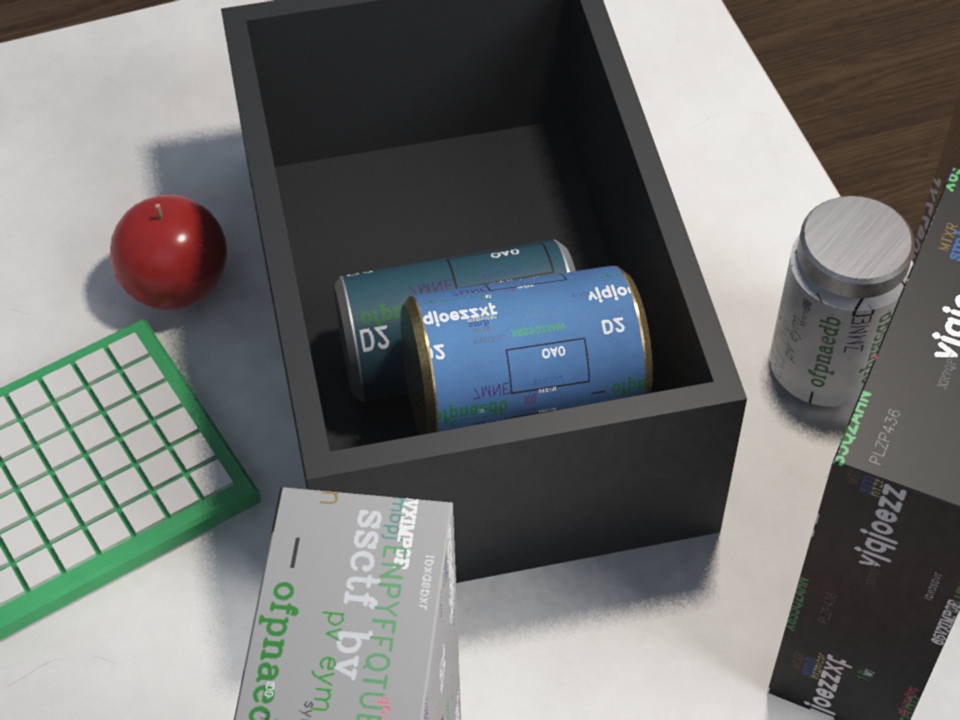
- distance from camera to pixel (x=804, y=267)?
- 0.879 meters
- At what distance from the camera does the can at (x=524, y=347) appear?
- 0.839 meters
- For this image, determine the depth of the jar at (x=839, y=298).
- 0.875 meters
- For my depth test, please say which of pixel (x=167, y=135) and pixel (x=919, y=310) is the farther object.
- pixel (x=167, y=135)
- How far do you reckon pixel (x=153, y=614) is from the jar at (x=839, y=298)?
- 0.369 meters
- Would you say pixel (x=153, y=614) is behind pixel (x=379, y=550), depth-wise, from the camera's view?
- yes
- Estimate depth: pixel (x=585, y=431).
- 0.803 meters
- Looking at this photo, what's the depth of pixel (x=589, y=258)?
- 1.006 meters
